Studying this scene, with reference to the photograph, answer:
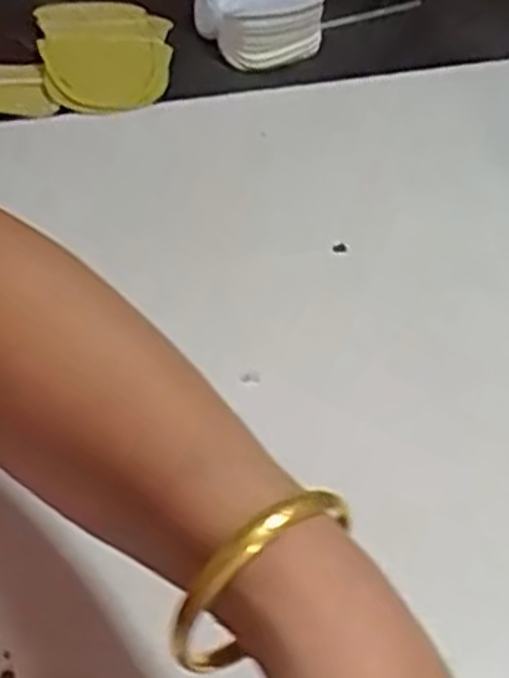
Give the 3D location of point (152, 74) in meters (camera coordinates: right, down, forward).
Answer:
(-0.082, -0.212, 0.747)

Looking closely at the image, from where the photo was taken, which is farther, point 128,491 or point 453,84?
point 453,84

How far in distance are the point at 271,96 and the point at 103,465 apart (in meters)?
0.484

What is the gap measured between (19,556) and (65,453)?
137 mm

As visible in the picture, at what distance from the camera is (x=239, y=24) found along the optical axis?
0.738 m

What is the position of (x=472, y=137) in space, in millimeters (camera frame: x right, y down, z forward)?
(161, -149, 697)

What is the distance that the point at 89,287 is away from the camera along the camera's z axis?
333 mm

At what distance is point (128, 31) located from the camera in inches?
31.03

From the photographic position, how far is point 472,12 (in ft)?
2.696

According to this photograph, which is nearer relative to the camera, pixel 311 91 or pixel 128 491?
pixel 128 491

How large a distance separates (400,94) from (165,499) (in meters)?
0.528

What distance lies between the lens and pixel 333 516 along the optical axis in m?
0.277

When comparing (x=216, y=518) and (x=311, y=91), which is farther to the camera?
(x=311, y=91)

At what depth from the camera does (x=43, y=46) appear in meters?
0.750

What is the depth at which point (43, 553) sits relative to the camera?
422mm

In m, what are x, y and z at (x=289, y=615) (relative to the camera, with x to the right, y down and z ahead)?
(0.009, 0.069, 0.247)

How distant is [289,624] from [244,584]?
0.016 meters

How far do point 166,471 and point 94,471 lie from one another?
27 mm

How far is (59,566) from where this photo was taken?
1.371ft

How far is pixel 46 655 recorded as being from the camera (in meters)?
0.388

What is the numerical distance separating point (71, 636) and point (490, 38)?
0.630m
